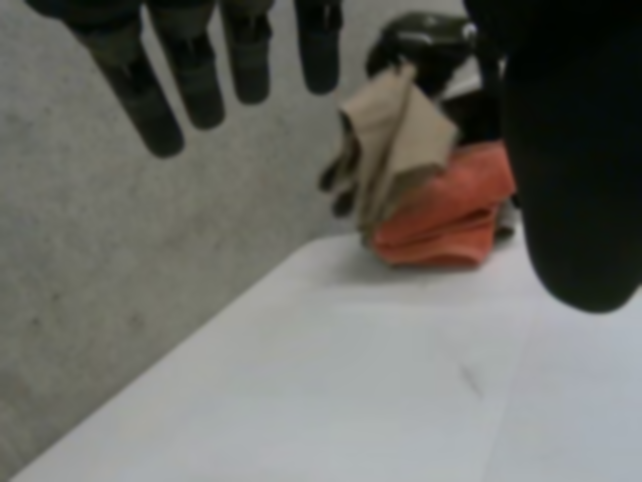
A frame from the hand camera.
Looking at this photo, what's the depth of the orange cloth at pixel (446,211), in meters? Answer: 0.574 metres
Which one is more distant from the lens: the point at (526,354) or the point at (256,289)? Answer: the point at (256,289)
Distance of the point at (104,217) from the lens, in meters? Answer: 0.655 metres
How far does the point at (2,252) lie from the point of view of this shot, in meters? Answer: 0.553 metres
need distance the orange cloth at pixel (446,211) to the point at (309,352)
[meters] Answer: 0.258 metres
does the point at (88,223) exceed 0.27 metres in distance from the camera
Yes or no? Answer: yes
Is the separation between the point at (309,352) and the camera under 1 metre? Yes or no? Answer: yes
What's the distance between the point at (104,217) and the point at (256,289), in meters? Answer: 0.297 metres
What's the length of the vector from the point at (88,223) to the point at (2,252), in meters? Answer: 0.112 metres
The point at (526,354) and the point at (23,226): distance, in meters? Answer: 0.621 metres
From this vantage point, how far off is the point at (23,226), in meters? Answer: 0.572 metres
